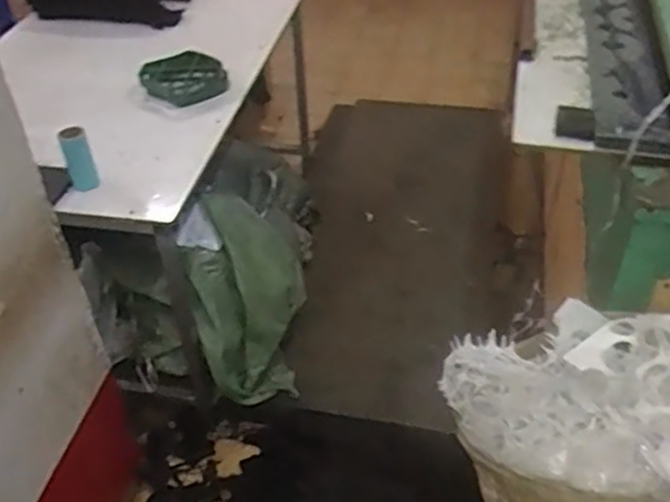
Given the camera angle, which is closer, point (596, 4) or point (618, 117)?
point (618, 117)

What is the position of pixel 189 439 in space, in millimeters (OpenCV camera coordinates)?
(-410, 529, 2018)

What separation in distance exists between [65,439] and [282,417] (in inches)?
26.62

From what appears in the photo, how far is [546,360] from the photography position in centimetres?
123.9

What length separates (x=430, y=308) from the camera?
7.760 feet

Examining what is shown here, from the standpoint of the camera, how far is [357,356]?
2.363 m

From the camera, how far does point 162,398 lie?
6.694 ft

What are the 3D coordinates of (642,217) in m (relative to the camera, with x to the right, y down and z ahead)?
(0.483, -0.052, 1.126)

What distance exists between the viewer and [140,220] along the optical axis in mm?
1555

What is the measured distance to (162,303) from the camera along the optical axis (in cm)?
193.0

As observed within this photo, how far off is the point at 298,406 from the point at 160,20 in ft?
4.277

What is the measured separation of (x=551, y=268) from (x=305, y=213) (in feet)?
2.688

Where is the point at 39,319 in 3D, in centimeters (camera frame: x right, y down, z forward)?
(-55.9, 13.0, 136.0)

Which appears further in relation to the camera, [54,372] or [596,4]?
[596,4]

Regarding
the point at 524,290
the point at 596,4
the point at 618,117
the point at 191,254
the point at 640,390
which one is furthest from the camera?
the point at 524,290

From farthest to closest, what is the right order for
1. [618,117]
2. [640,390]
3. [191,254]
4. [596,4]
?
[191,254] > [596,4] > [618,117] > [640,390]

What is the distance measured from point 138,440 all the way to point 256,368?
465 millimetres

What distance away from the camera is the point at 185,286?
6.387 feet

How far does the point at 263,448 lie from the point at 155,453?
31.4 cm

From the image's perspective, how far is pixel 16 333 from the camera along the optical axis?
4.276ft

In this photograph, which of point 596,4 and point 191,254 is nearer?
point 596,4

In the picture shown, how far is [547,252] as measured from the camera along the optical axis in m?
2.314

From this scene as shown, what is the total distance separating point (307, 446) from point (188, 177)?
0.806 metres
